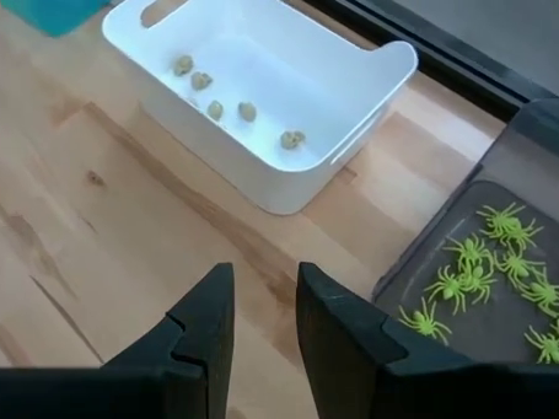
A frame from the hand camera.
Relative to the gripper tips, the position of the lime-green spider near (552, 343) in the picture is lower.
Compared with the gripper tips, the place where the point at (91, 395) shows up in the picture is lower.
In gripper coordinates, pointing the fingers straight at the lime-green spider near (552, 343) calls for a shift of 193 mm to the right and 108 mm down.
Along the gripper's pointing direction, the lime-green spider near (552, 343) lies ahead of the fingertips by 114 mm.
